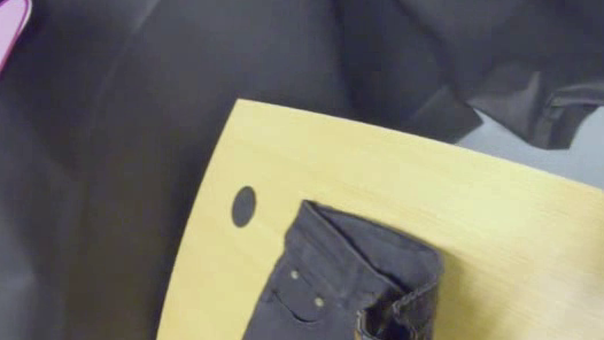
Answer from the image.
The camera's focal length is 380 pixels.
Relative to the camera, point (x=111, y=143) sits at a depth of 48.9 cm.
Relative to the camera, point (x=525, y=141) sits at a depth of 86.1 cm.
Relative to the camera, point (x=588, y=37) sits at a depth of 58.3 cm.
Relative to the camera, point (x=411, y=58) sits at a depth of 76.9 cm.
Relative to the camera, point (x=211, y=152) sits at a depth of 59.9 cm.
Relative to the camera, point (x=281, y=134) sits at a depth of 45.4 cm.
